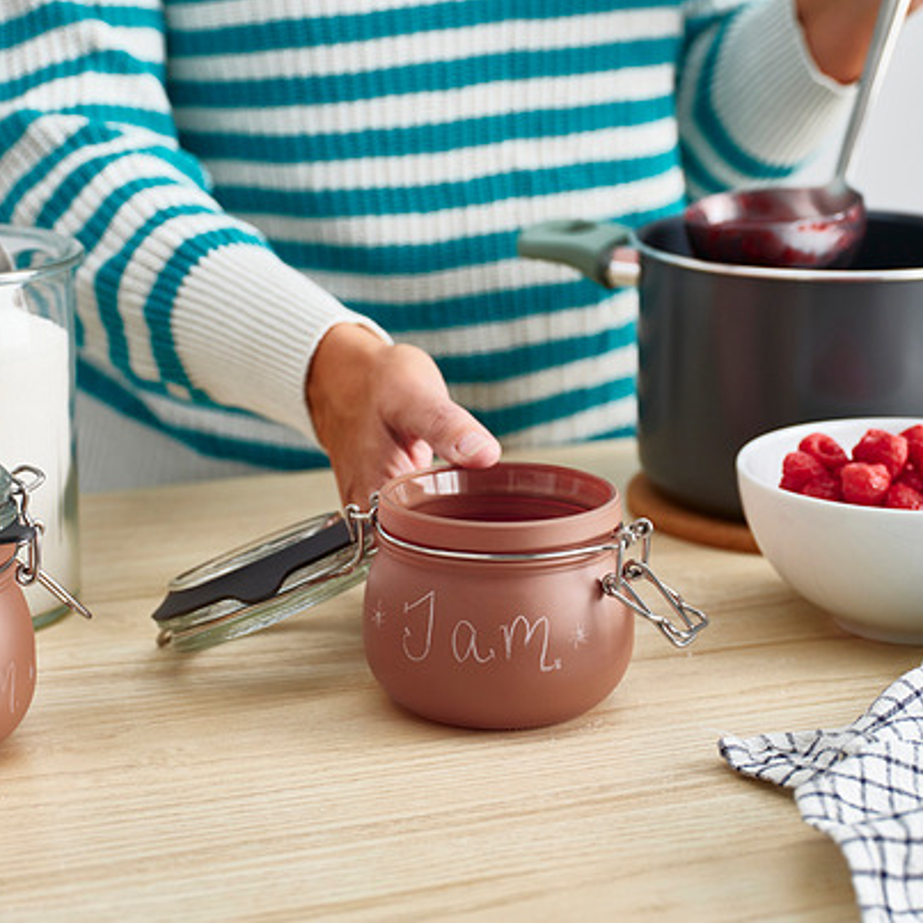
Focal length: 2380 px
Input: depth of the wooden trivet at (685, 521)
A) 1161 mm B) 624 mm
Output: A
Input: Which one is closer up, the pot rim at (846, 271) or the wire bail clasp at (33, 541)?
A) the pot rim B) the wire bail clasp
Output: B
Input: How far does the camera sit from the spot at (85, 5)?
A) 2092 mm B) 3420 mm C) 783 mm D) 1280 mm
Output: D
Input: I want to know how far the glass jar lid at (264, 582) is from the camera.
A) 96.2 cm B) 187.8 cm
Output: A
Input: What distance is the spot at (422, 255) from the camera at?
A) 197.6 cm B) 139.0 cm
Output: B
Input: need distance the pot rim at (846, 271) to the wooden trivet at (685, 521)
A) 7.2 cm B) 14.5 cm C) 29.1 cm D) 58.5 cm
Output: B
